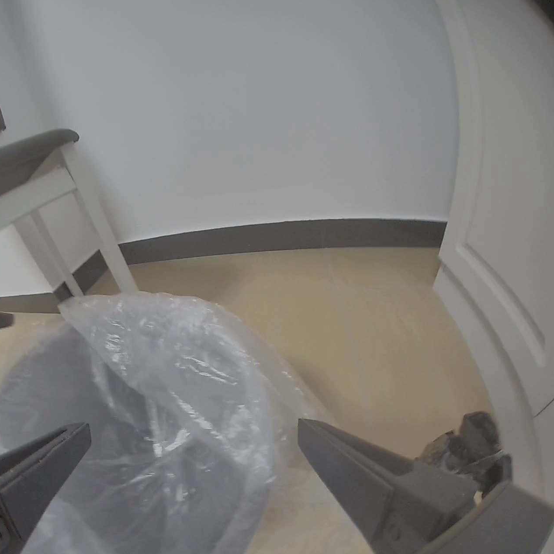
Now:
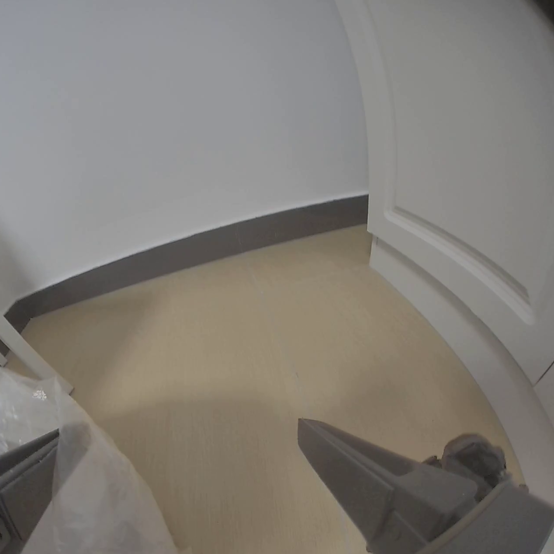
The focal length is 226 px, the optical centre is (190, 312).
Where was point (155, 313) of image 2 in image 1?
[240, 285]
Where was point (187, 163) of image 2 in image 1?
[293, 157]
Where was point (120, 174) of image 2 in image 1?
[230, 153]
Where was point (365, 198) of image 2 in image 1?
[443, 225]
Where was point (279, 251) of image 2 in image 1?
[357, 254]
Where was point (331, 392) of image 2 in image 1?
[382, 380]
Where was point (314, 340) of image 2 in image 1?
[376, 337]
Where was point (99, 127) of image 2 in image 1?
[218, 107]
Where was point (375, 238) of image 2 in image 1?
[442, 264]
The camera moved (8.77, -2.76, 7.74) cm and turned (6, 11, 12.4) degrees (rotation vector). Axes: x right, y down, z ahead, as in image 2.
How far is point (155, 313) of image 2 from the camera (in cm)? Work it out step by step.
In image 1: (240, 285)
Lens distortion: small
Without the rotation = (240, 285) rotated by (-6, -11, -12.4) degrees = (192, 304)
Shift in x = 192 − 155 = 37 px
Pixels from centre = 192 − 190 = 2 px
Depth = (focal length × move right − pixels from centre × move ahead) / shift = (226 × 8.77 − 2 × 7.74) / 37 = (1982.02 − 15.48) / 37 = 1966.54 / 37 = 53.1 cm
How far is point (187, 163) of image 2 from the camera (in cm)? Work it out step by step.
In image 1: (293, 157)
Lens distortion: too large to triangulate
Depth by eye ≈ 48.2 cm
